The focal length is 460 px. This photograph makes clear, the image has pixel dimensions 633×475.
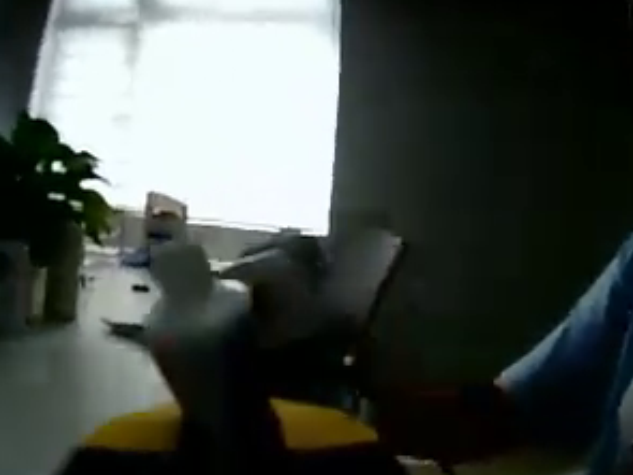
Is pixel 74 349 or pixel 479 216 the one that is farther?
pixel 479 216

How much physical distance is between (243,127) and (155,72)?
2.047 feet

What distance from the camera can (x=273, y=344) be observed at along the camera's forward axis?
205 millimetres

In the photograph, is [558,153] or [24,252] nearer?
[24,252]

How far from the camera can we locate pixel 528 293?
252.9cm

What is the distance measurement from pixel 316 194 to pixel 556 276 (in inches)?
62.98

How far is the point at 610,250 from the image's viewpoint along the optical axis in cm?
255.8

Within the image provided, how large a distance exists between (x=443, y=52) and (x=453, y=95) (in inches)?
10.53

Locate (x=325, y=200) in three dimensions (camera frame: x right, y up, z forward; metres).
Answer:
(0.049, 0.200, 2.484)

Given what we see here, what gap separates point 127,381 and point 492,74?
264.1 cm

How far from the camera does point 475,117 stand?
246.9 centimetres

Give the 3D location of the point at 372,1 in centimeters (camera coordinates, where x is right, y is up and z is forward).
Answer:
(38.2, 138.3, 241.3)

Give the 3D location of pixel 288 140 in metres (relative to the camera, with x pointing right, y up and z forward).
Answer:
(-0.149, 0.533, 2.455)

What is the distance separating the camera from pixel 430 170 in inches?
96.86

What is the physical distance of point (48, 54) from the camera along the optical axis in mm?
2263

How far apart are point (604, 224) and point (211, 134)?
256.6cm

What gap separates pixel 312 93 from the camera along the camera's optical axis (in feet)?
8.059

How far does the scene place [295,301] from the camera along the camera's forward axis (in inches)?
8.24

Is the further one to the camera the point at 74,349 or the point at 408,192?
the point at 408,192

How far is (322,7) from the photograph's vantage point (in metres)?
2.446

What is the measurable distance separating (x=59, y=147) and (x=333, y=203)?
185.2 centimetres
